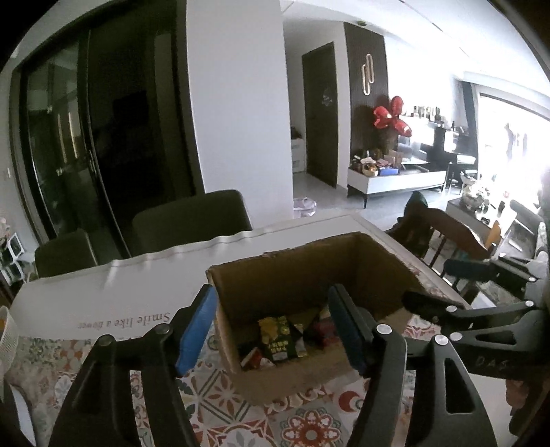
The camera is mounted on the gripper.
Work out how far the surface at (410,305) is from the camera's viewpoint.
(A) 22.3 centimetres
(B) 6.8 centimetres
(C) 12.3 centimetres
(C)

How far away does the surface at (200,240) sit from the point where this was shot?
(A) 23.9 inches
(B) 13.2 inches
(A)

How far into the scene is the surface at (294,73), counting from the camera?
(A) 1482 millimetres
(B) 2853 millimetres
(B)

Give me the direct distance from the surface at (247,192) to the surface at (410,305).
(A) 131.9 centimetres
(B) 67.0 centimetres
(A)

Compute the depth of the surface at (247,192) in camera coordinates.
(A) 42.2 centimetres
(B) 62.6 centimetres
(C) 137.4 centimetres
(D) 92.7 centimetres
(C)

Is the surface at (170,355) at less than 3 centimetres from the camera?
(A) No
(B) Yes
(A)

